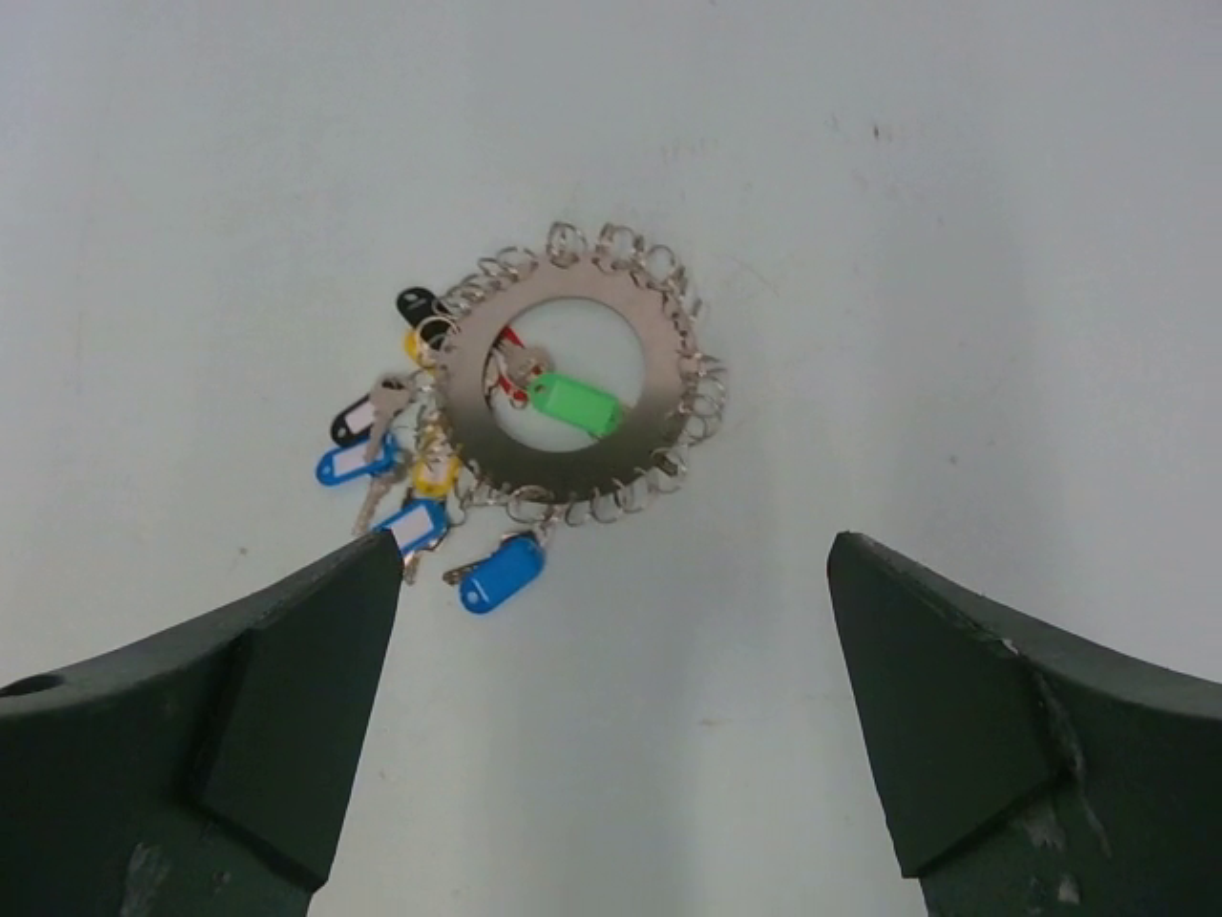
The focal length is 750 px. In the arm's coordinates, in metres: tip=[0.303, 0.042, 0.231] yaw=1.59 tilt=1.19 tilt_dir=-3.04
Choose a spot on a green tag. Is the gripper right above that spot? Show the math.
Green tag: at (575, 402)
Where the gripper would land: (713, 628)
Offset right in the picture ≈ -0.064 m
Offset up in the picture ≈ 0.113 m
Picture right, in the arm's axes = (cos(yaw), sin(yaw)) = (cos(1.59), sin(1.59)) = (-0.019, 1.000)
Picture up, in the arm's axes = (-sin(yaw), cos(yaw)) = (-1.000, -0.019)
Move = offset right × picture right + offset up × picture up = -0.064 × (-0.019, 1.000) + 0.113 × (-1.000, -0.019) = (-0.112, -0.066) m
Target = tip + move = (0.303, 0.042) + (-0.112, -0.066) = (0.191, -0.024) m
Distance to move = √((-0.112)² + (-0.066)²) = 0.130 m
Lined up (within 0.02 m)? 0.130 ≥ 0.02, so no
